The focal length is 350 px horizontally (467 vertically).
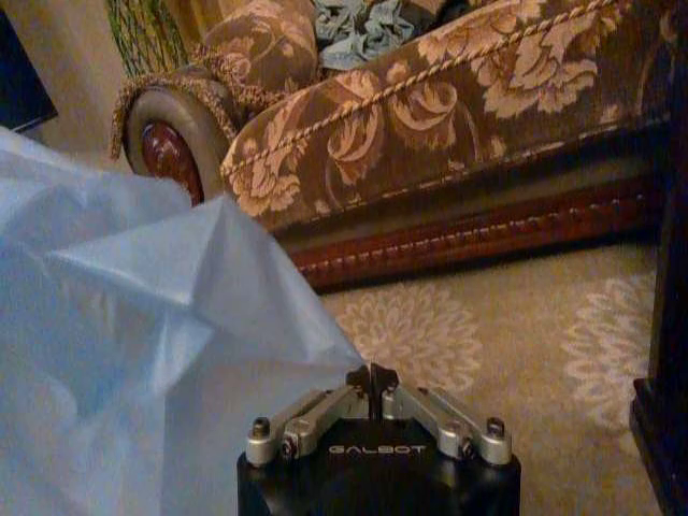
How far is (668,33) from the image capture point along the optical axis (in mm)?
574

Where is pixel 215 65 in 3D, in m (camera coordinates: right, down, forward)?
(-0.361, -0.409, 0.944)

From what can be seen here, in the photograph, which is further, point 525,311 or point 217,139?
point 217,139

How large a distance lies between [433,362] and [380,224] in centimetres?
29.3

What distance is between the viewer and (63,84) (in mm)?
1963

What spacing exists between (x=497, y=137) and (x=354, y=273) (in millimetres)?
469

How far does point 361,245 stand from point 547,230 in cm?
45.4

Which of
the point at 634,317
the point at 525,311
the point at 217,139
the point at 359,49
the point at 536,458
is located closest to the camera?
the point at 536,458

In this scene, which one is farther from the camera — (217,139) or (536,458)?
(217,139)

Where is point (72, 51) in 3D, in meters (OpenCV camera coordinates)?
(-1.600, -0.934, 2.009)

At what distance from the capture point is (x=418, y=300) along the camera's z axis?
0.97m

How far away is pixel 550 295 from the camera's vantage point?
2.658 feet

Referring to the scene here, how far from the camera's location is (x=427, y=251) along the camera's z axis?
91.3 cm

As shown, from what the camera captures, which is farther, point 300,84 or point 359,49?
point 359,49

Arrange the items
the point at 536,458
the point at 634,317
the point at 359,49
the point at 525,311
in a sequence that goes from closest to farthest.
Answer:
the point at 536,458 < the point at 634,317 < the point at 525,311 < the point at 359,49

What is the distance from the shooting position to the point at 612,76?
1.983 ft

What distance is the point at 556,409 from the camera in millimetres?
640

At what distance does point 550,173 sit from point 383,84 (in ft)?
1.28

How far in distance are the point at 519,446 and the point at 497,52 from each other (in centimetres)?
54.1

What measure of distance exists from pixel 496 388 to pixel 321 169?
51.8 centimetres

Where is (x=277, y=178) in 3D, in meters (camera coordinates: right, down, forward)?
(-0.171, -0.158, 0.849)

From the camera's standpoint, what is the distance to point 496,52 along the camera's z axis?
64.8 centimetres

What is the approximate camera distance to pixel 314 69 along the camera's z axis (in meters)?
1.11
